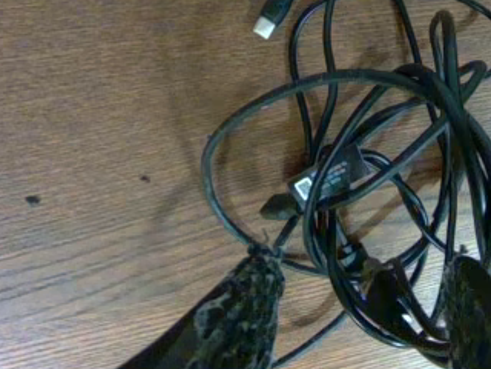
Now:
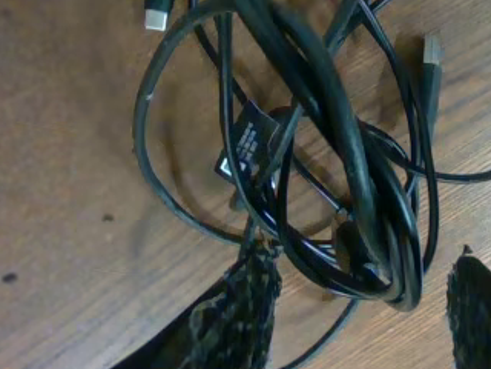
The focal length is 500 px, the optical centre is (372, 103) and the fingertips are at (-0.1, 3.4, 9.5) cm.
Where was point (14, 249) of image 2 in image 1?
[50, 175]
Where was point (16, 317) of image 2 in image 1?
[21, 237]
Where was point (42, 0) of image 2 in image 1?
out of view
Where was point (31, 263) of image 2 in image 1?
[59, 193]
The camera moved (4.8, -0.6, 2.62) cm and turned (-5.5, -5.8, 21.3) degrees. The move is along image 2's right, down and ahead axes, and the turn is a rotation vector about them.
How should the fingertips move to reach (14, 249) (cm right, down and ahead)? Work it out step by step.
Match in image 1: (50, 175)
Lens distortion: small
Without the rotation = (50, 175) rotated by (5.5, 5.8, -21.3) degrees = (157, 220)
Shift in x = 157 - 14 = 143 px
Pixels from centre = 157 - 372 = -215 px
Depth = (focal length * move right - pixels from centre * move ahead) / shift = (500 * 4.8 - (-215) * 2.62) / 143 = (2400 - (-563.3)) / 143 = 2963.3 / 143 = 20.7 cm
Right of the camera: about -15.0 cm
Down from the camera: about 6.1 cm
From the fingertips = (right, down, depth) - fingertips = (-15.0, 6.1, 20.7) - (-0.1, 3.4, 9.5) = (-14.9, 2.7, 11.2) cm
Would the fingertips close on that exact spot? no
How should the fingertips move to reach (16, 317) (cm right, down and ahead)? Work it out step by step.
Match in image 1: (21, 237)
Lens distortion: small
Without the rotation = (21, 237) rotated by (5.5, 5.8, -21.3) degrees = (156, 280)
Shift in x = 156 - 16 = 140 px
Pixels from centre = 156 - 372 = -216 px
Depth = (focal length * move right - pixels from centre * move ahead) / shift = (500 * 4.8 - (-216) * 2.62) / 140 = (2400 - (-565.92)) / 140 = 2965.92 / 140 = 21.2 cm
Right of the camera: about -15.3 cm
Down from the camera: about 9.2 cm
From the fingertips = (right, down, depth) - fingertips = (-15.3, 9.2, 21.2) - (-0.1, 3.4, 9.5) = (-15.2, 5.8, 11.7) cm
Would the fingertips close on that exact spot? no
